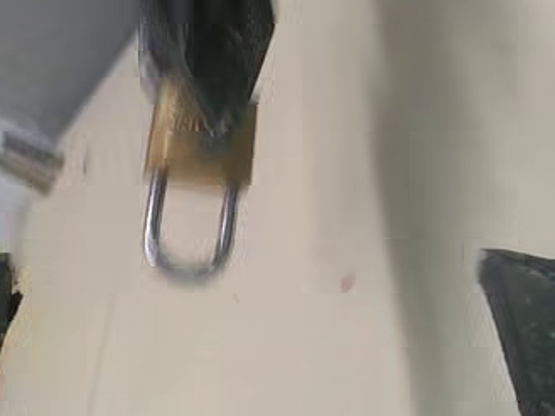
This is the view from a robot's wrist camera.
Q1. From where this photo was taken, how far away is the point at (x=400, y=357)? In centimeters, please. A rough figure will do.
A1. Roughly 20 cm.

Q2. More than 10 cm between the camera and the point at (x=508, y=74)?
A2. yes

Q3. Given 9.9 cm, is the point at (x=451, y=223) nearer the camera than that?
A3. no

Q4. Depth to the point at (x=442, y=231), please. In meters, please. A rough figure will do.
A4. Somewhere near 0.20 m.

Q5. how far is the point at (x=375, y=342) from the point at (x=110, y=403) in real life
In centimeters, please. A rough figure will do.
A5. Just about 20 cm.

